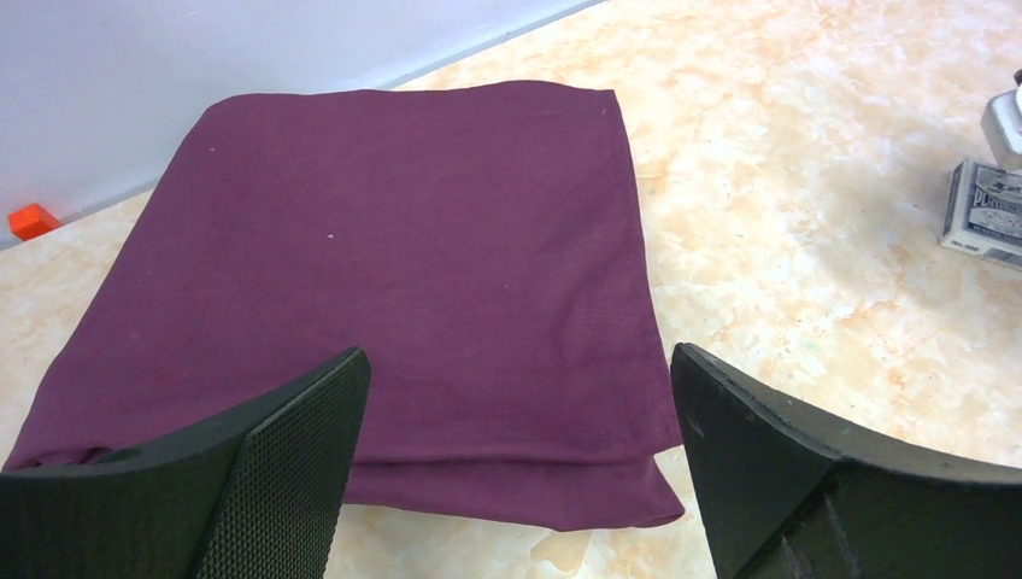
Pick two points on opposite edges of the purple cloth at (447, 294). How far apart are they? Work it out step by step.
True span ≈ 36.0 cm
Opposite edges: (117, 258), (654, 317)
Apparent span = √((654 - 117)² + (317 - 258)²) = 540 px
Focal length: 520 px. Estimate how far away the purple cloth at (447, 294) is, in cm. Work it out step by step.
Distance = focal length · true span / apparent span = 520 · 36.0 / 540 = 34.7 cm
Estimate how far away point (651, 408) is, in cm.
27.5
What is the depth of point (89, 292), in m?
0.435
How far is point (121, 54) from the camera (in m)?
0.434
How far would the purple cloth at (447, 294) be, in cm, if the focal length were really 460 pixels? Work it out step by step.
Distance = focal length · true span / apparent span = 460 · 36.0 / 540 = 30.7 cm
